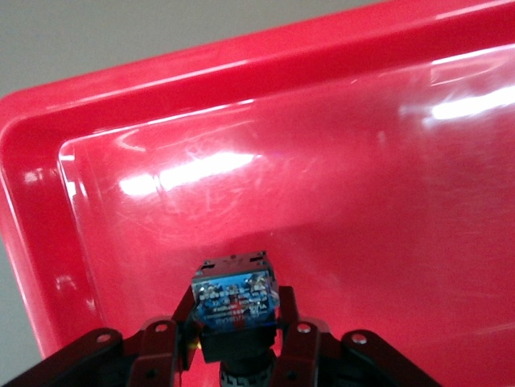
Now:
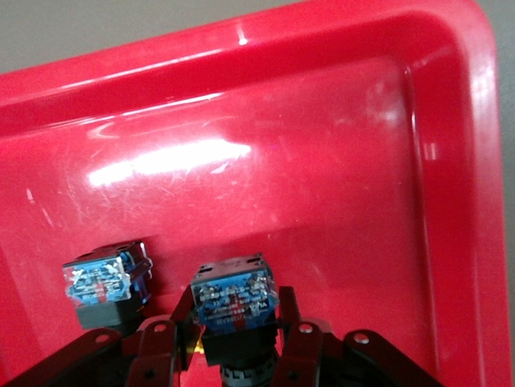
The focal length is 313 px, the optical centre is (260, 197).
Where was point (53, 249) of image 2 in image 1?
[177, 237]
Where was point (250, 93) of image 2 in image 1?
[397, 77]
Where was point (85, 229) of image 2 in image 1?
[213, 216]
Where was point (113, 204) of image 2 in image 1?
[245, 190]
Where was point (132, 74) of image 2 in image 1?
[304, 53]
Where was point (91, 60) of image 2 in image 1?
[263, 39]
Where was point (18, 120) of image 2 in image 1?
[165, 103]
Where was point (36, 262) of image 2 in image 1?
[158, 251]
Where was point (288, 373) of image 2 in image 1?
on the gripper
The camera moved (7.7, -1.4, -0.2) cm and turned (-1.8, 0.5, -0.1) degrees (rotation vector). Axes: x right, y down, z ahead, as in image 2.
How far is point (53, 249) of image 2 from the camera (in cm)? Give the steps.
Same point in image 1: (177, 237)
Lens distortion: small
Corrected for the turn = (177, 237) rotated by (1.8, -0.5, 0.1) degrees = (174, 227)
Parallax in x = 174 − 53 = 121 px
Pixels from centre = 174 − 260 = -86 px
Depth = (focal length × move right − pixels from centre × move ahead) / parallax = (313 × 7.7 − (-86) × (-0.2)) / 121 = (2410.1 − 17.2) / 121 = 2392.9 / 121 = 19.8 cm
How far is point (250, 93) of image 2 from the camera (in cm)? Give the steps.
Same point in image 1: (397, 77)
Lens distortion: small
Corrected for the turn = (397, 77) rotated by (1.8, -0.5, 0.1) degrees = (396, 66)
Parallax in x = 396 − 250 = 146 px
Pixels from centre = 396 − 260 = 136 px
Depth = (focal length × move right − pixels from centre × move ahead) / parallax = (313 × 7.7 − 136 × (-0.2)) / 146 = (2410.1 − (-27.2)) / 146 = 2437.3 / 146 = 16.7 cm
